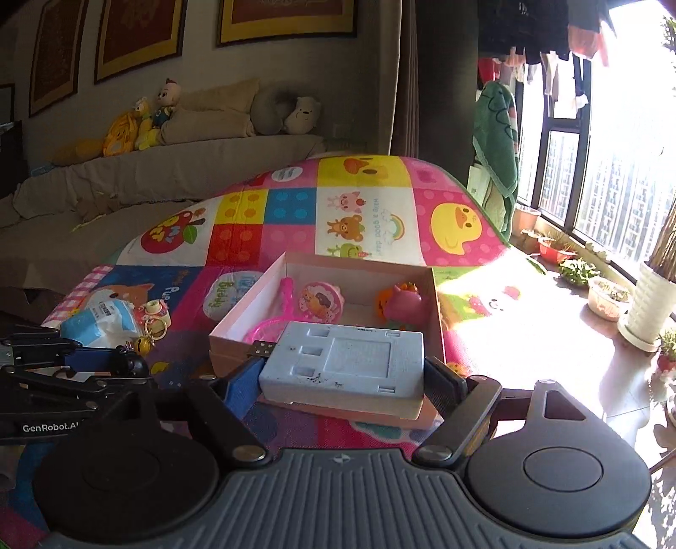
What's the depth of the pink teapot toy @ (406, 306) in this frame, in inches?
13.5

What's the depth of the colourful mat @ (363, 198) in this frame, in inches?
24.4

What's the depth of the round pink toy @ (320, 302) in this frame, in inches?
14.5

What's the depth of the spot at (170, 286) in this frame, in inches?
18.1

What's the depth of the tissue pack @ (101, 320) in this frame, in inches?
11.4

What's the depth of the spot at (180, 144) in this frame, in inches?
47.3

the depth at the yellow bell keychain @ (141, 344), in inches?
12.0

